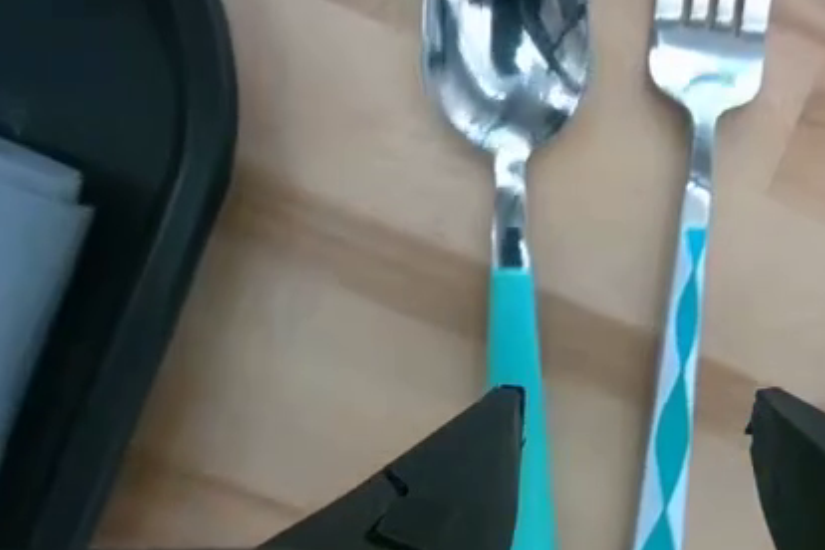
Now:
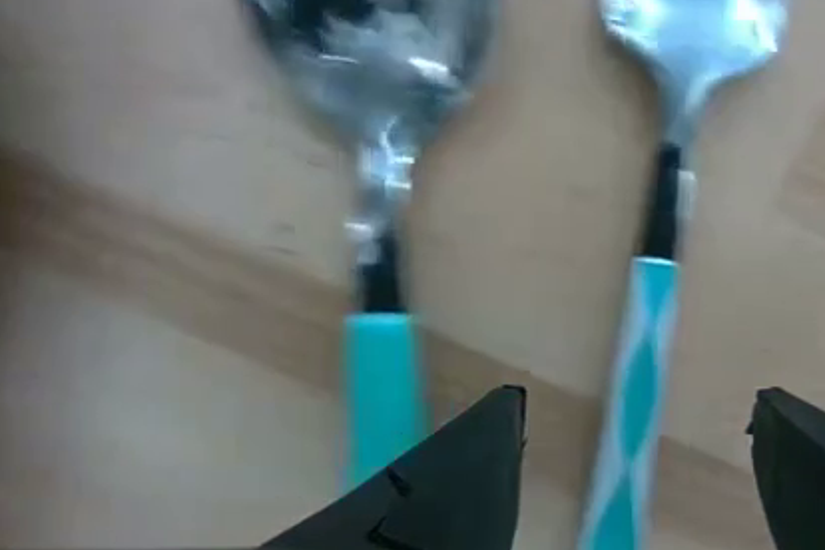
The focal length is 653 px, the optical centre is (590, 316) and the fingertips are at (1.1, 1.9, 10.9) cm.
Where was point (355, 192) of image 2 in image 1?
[493, 189]
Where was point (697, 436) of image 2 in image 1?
[726, 354]
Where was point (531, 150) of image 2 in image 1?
[604, 162]
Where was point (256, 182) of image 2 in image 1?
[418, 187]
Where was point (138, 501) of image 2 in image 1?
[313, 427]
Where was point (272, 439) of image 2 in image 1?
[422, 376]
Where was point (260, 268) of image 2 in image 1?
[419, 248]
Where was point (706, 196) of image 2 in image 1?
[721, 189]
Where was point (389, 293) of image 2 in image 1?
[518, 258]
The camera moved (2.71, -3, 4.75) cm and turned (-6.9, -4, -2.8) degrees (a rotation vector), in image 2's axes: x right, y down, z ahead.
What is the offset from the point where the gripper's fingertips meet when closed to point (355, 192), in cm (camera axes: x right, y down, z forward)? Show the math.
Match in image 1: (493, 189)
Lens distortion: small
Without the rotation = (493, 189) rotated by (6.9, 4, 2.8) degrees = (545, 103)
Parallax in x = 545 - 355 = 190 px
Pixels from centre = 545 - 590 = -45 px
Depth = (focal length * move right - pixels from centre * move ahead) / parallax = (653 * 2.71 - (-45) * 4.75) / 190 = (1769.63 - (-213.75)) / 190 = 1983.38 / 190 = 10.4 cm
Right of the camera = (x - centre x) * depth / focal length = (355 - 590) * 10.4 / 653 = -3.7 cm
Down from the camera = (y - centre y) * depth / focal length = (192 - 316) * 10.4 / 653 = -2.0 cm
Offset = (right, down, depth) - fingertips = (-3.7, -2.0, 10.4) - (1.1, 1.9, 10.9) = (-4.8, -3.9, -0.5) cm
Would the fingertips close on that exact spot? no
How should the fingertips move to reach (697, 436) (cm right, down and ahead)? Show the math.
Match in image 1: (726, 354)
Lens distortion: small
Without the rotation = (726, 354) rotated by (6.9, 4, 2.8) degrees = (774, 283)
Parallax in y = 283 - 436 = -153 px
Pixels from centre = 283 - 316 = -33 px
Depth = (focal length * move down - pixels from centre * move ahead) / parallax = (653 * (-3) - (-33) * 4.75) / (-153) = (-1959 - (-156.75)) / (-153) = -1802.25 / (-153) = 11.8 cm
Right of the camera = (x - centre x) * depth / focal length = (697 - 590) * 11.8 / 653 = 1.9 cm
Down from the camera = (y - centre y) * depth / focal length = (436 - 316) * 11.8 / 653 = 2.2 cm
Offset = (right, down, depth) - fingertips = (1.9, 2.2, 11.8) - (1.1, 1.9, 10.9) = (0.8, 0.3, 0.9) cm
Would the fingertips close on that exact spot? maybe
